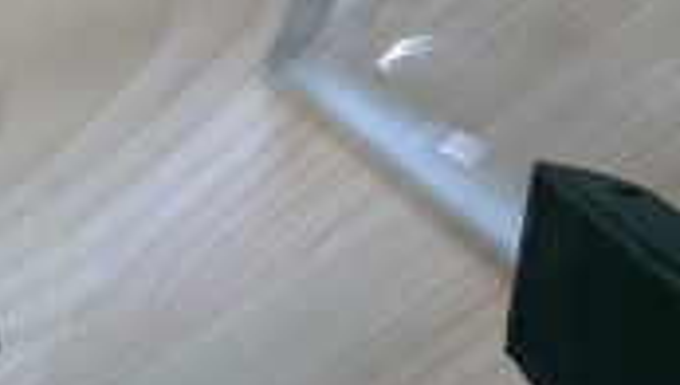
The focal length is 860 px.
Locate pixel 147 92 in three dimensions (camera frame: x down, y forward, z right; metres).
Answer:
(-0.026, 0.214, -0.049)

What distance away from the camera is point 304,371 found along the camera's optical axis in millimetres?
178

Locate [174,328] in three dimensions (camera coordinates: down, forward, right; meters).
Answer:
(0.029, 0.180, -0.036)

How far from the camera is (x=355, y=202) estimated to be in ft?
0.66

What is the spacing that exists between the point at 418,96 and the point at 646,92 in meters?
0.06

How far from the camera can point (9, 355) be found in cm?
17.2

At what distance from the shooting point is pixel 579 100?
22.6 cm

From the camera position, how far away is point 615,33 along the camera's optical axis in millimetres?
242

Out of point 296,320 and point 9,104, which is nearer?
point 296,320

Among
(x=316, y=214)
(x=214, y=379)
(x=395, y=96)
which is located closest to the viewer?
(x=214, y=379)

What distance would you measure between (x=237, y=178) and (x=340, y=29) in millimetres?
55

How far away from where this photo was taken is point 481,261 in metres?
0.20

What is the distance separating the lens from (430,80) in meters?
0.23

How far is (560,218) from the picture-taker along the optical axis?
4.20 inches

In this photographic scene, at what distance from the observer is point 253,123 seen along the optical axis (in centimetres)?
21.1

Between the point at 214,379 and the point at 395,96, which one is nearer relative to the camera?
the point at 214,379

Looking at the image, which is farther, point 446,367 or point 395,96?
point 395,96

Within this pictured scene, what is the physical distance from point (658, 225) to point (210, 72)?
144 mm

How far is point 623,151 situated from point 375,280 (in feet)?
0.23

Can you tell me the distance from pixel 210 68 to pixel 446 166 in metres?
0.07

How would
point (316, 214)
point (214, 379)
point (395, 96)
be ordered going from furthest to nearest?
point (395, 96) > point (316, 214) > point (214, 379)

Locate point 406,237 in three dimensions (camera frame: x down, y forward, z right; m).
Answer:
(0.010, 0.198, 0.014)
